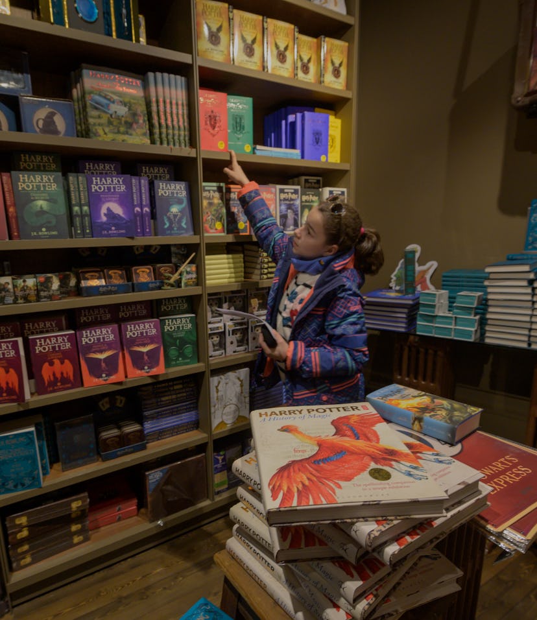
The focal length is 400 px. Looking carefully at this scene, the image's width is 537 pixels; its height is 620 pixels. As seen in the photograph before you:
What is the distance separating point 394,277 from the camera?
2.98m

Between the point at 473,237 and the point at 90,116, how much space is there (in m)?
2.32

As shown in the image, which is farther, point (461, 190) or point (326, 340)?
point (461, 190)

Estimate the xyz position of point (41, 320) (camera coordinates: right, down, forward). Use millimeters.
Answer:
(-996, 44, 1757)

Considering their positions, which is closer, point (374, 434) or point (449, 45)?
point (374, 434)

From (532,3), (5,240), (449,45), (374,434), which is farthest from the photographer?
(449,45)

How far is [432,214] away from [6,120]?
2503 mm

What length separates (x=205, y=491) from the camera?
7.33 feet

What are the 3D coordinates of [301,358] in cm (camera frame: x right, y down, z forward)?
(13, 19, 157)

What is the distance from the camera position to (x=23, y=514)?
1728 mm

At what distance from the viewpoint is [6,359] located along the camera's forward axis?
5.24 feet

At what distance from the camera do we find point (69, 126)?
1.65m

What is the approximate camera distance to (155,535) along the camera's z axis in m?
2.10

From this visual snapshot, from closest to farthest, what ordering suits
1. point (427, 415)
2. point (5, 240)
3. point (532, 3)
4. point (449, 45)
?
point (427, 415)
point (5, 240)
point (532, 3)
point (449, 45)

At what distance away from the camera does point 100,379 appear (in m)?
1.83

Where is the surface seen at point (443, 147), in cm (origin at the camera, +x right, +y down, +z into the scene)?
(118, -109, 269)

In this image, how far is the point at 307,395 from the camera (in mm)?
1710

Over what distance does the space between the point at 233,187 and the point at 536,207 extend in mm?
1704

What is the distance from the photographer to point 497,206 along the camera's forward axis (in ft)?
8.16

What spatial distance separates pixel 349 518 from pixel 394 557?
108 millimetres

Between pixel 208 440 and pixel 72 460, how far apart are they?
67cm

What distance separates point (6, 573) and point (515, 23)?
376cm
